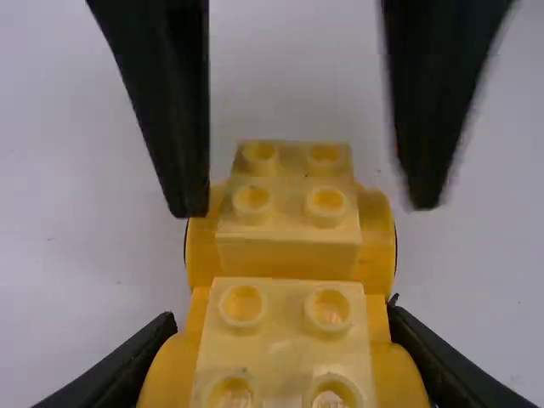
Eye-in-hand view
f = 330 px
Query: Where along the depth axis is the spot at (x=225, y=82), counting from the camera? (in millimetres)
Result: 189
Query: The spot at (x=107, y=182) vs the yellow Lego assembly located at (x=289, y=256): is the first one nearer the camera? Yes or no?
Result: no
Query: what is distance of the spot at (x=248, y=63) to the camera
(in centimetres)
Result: 20.1
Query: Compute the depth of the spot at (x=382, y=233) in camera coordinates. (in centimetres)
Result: 8.7
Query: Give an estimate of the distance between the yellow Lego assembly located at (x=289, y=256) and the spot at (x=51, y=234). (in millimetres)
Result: 103
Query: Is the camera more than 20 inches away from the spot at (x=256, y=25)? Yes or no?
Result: no
